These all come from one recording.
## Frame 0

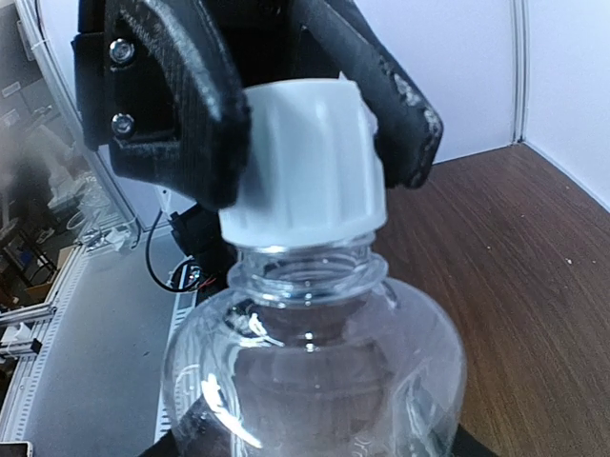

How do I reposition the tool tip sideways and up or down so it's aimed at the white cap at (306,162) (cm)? 0.2 to the left, 7.5 up
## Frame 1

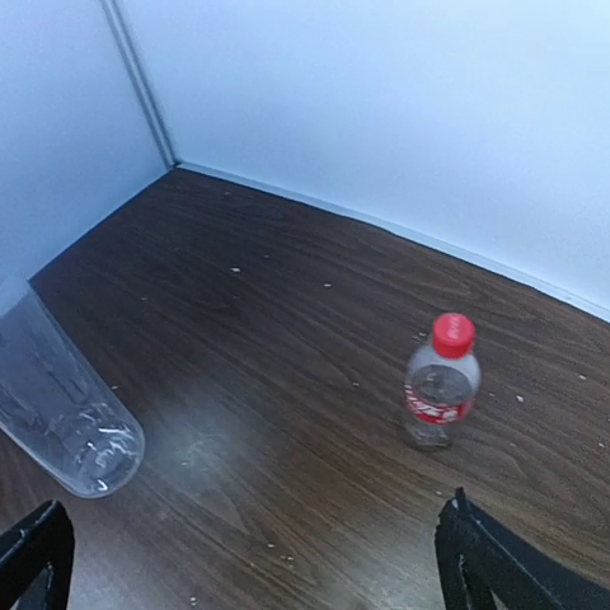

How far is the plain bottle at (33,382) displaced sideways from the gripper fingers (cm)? 11.7 to the left
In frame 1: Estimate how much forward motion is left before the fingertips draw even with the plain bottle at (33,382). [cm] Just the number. 11.1
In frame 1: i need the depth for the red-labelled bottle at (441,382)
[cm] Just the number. 30.5
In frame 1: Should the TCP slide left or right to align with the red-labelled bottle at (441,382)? right
